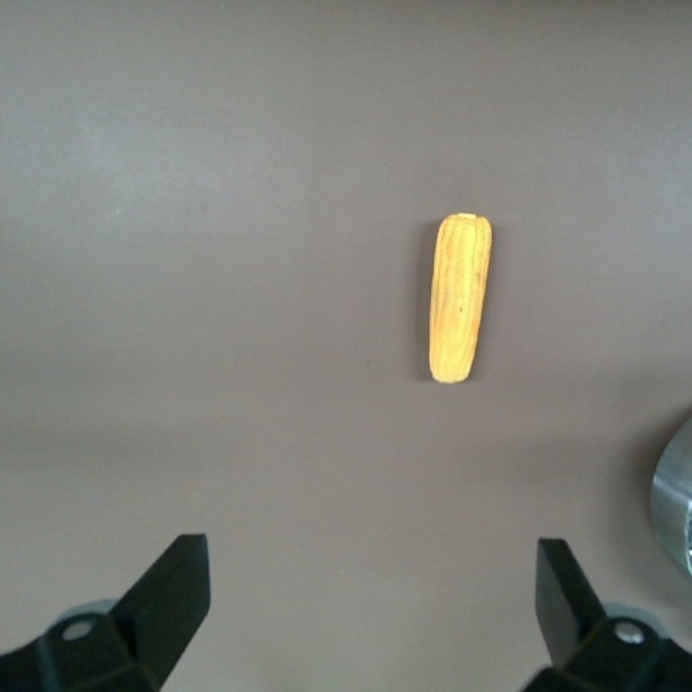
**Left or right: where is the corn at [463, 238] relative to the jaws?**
right

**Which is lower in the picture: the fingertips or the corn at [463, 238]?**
the fingertips

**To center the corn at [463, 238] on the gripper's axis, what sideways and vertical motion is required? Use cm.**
6 centimeters right and 12 centimeters up

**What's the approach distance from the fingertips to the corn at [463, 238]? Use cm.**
35 centimeters

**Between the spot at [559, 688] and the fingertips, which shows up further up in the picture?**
the fingertips

